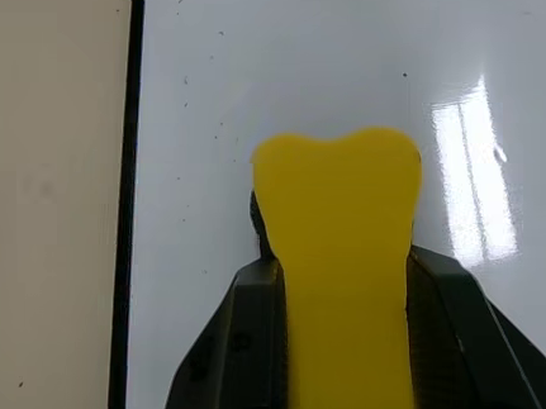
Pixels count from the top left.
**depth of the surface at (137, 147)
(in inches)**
Its depth is about 5.4 inches.

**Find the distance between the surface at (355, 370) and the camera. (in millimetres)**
About 82 millimetres from the camera.

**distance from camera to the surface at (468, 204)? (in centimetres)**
It's 11.3 centimetres away.

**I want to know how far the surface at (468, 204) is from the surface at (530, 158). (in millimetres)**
About 18 millimetres apart.

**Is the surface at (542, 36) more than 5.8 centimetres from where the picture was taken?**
yes

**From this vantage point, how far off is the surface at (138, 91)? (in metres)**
Estimated at 0.143 metres.

